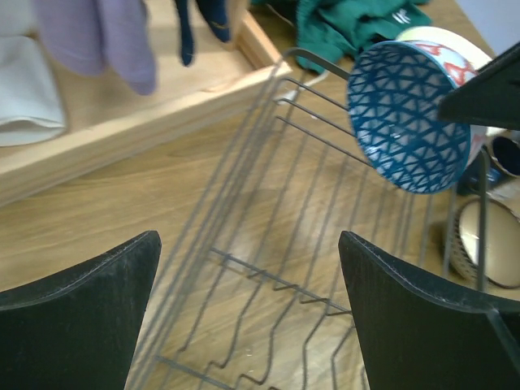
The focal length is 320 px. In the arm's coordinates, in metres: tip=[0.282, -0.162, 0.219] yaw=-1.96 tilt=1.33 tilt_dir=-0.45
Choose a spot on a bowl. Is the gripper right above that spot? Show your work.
Bowl: at (400, 80)
Where the gripper would land: (207, 299)
Offset right in the image ≈ 0.123 m
Offset up in the image ≈ 0.146 m
Image right, in the arm's axes = (cos(yaw), sin(yaw)) = (cos(-1.96), sin(-1.96)) = (-0.379, -0.925)
Image up, in the arm's axes = (-sin(yaw), cos(yaw)) = (0.925, -0.379)
Move = offset right × image right + offset up × image up = 0.123 × (-0.379, -0.925) + 0.146 × (0.925, -0.379) = (0.088, -0.169) m
Target = tip + move = (0.282, -0.162) + (0.088, -0.169) = (0.370, -0.331) m
Distance to move = √(0.088² + (-0.169)²) = 0.191 m
Lined up (within 0.02 m)? 0.191 ≥ 0.02, so no
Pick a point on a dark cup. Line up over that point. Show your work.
Dark cup: at (502, 150)
Where the gripper would land: (207, 299)
Offset right in the image ≈ 0.380 m
Offset up in the image ≈ 0.199 m
Image right, in the arm's axes = (cos(yaw), sin(yaw)) = (cos(-1.96), sin(-1.96)) = (-0.379, -0.925)
Image up, in the arm's axes = (-sin(yaw), cos(yaw)) = (0.925, -0.379)
Move = offset right × image right + offset up × image up = 0.380 × (-0.379, -0.925) + 0.199 × (0.925, -0.379) = (0.040, -0.427) m
Target = tip + move = (0.282, -0.162) + (0.040, -0.427) = (0.322, -0.589) m
Distance to move = √(0.040² + (-0.427)²) = 0.429 m
Lined up to begin with (within 0.02 m)? 0.429 ≥ 0.02, so no
